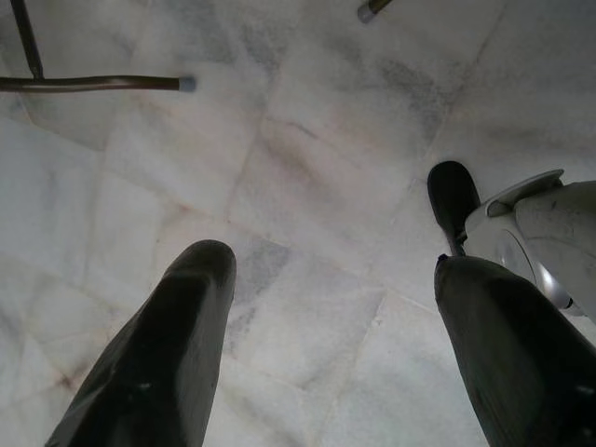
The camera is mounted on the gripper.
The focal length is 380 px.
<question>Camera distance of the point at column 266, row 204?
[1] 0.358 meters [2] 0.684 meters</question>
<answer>2</answer>
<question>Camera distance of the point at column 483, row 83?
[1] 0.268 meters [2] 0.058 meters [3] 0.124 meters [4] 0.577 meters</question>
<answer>4</answer>
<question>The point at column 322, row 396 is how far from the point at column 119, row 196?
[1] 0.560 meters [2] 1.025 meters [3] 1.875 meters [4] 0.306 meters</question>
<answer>1</answer>
